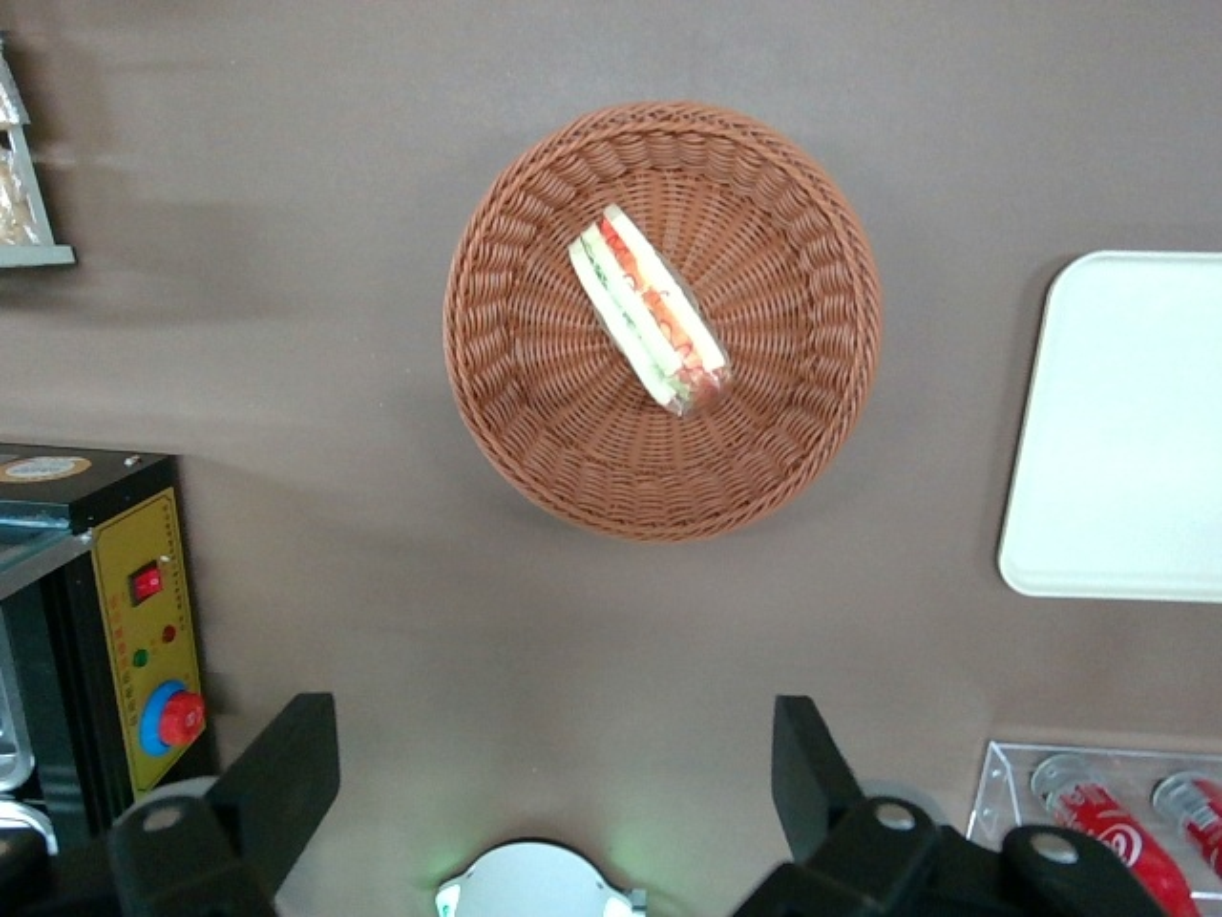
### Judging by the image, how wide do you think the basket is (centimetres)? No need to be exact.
29 cm

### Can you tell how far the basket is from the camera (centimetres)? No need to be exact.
55 cm

